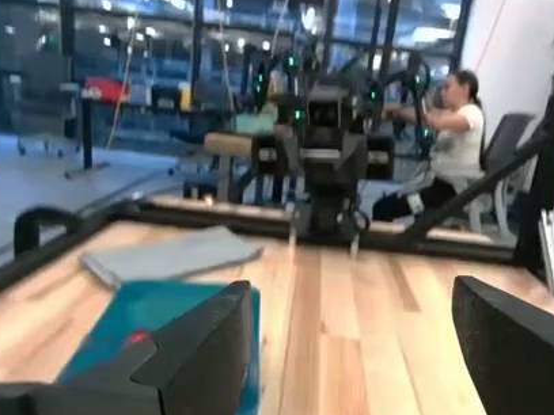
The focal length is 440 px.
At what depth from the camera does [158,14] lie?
4.515 meters

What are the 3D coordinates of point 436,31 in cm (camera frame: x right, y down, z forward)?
(158.5, -174.2, 428.9)

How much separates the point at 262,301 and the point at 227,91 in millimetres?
4112

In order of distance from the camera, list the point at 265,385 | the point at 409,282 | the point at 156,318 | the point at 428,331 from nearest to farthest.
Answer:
the point at 265,385, the point at 156,318, the point at 428,331, the point at 409,282

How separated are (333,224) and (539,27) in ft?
13.796

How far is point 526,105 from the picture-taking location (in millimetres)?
4042

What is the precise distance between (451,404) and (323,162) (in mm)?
328

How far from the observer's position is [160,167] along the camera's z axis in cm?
489.3

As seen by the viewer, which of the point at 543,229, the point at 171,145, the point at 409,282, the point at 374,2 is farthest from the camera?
the point at 171,145

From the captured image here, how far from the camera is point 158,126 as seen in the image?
4.789 meters

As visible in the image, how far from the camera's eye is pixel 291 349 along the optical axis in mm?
448

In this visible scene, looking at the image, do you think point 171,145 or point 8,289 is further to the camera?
point 171,145

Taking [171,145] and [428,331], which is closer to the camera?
[428,331]

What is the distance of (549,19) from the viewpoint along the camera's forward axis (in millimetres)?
3815

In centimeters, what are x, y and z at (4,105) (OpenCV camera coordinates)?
(-287.8, -108.2, 489.3)

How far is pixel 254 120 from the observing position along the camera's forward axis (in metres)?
2.509

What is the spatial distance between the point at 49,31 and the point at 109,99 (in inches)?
37.62

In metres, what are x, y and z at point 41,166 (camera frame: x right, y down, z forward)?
(-2.426, -0.423, 4.732)

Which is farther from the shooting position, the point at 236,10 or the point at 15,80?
the point at 15,80

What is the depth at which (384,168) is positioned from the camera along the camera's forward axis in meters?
0.578

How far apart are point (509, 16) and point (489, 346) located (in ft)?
15.531

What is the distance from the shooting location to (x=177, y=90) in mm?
4418

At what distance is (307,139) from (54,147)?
5.036 m
